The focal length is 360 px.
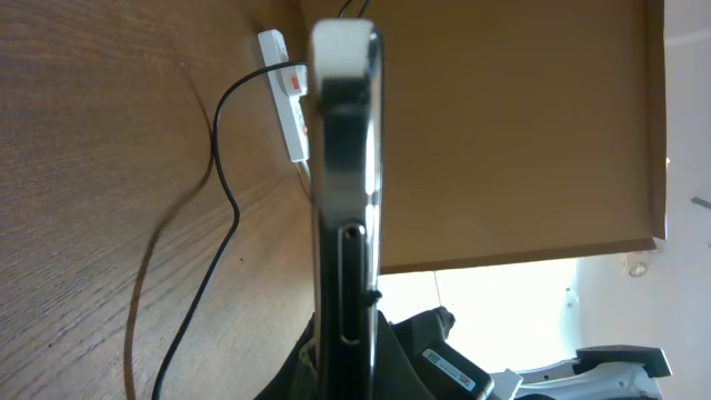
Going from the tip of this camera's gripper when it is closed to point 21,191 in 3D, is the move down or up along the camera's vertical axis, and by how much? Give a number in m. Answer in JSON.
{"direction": "up", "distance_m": 0.038}

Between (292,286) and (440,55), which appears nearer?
(292,286)

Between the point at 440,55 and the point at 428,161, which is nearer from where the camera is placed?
the point at 440,55

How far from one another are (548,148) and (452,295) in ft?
7.106

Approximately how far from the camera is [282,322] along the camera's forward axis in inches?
17.68

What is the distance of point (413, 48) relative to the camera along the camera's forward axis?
816 millimetres

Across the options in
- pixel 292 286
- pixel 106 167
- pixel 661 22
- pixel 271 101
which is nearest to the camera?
pixel 106 167

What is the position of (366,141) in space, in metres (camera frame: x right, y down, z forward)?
(0.002, -0.009, 0.055)

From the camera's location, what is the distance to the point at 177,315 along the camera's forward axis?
268 millimetres

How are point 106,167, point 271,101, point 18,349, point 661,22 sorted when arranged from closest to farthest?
point 18,349
point 106,167
point 271,101
point 661,22

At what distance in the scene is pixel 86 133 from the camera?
220 millimetres

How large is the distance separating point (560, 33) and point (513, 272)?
221.9 cm

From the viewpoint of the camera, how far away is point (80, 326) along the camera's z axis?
193 mm

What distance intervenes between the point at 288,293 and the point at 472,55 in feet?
2.167

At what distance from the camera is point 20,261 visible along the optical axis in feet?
0.560

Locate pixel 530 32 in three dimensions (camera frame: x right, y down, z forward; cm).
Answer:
(38.3, -36.9, 78.5)

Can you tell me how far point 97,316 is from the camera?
0.204 m

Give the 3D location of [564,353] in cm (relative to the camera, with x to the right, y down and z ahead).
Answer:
(166.5, 121.8, 284.7)

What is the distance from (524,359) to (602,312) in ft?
2.281

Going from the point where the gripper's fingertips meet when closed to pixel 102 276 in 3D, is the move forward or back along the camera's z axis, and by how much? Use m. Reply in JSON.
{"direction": "forward", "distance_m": 0.117}

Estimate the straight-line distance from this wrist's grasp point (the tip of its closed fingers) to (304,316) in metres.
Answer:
0.458

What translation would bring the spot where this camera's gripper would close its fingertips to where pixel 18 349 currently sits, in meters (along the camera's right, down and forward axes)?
(-0.153, 0.034, 0.068)

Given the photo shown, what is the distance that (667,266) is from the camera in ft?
8.221

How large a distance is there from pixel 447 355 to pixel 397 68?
74.0 cm

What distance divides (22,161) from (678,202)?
3.126 metres

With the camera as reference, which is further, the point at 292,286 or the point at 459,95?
the point at 459,95

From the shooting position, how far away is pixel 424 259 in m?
0.993
